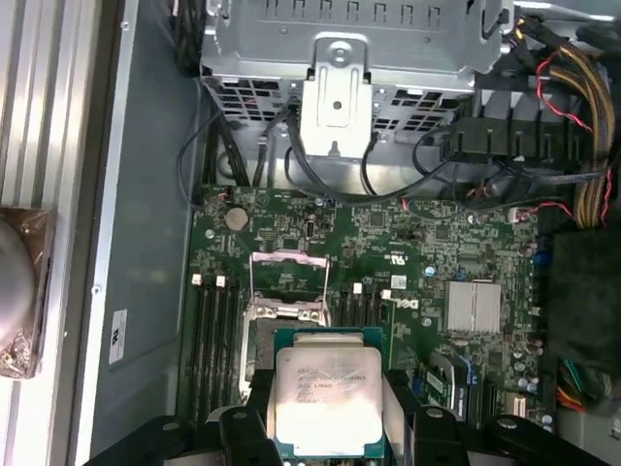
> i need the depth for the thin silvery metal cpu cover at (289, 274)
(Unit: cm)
33.7 cm
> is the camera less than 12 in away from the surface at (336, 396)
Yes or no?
yes
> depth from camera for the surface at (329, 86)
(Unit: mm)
265 mm
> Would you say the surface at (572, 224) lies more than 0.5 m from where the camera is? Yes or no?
no
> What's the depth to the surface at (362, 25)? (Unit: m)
0.267 m
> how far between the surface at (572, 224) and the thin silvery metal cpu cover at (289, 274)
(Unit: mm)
229 mm
